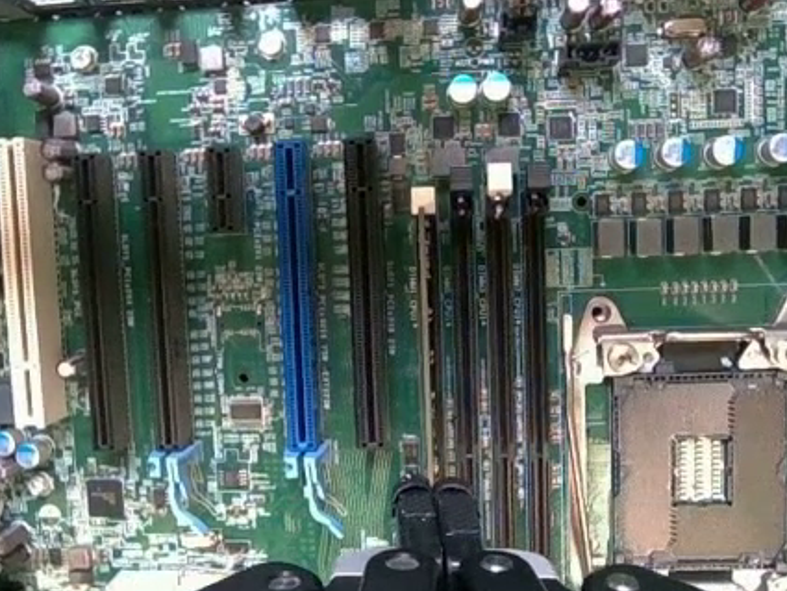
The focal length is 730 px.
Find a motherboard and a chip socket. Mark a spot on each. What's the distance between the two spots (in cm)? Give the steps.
Motherboard: pixel (295, 256), depth: about 21.4 cm
Chip socket: pixel (699, 438), depth: about 21.2 cm
Offset across the image: about 12.9 cm
Depth offset = 21.4 - 21.2 = 0.2 cm
Straight-line distance = sqrt(offset across the image^2 + depth offset^2) = sqrt(12.9^2 + 0.2^2) = 12.9 cm
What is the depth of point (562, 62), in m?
0.201
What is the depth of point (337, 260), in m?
0.219
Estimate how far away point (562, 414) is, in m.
0.215
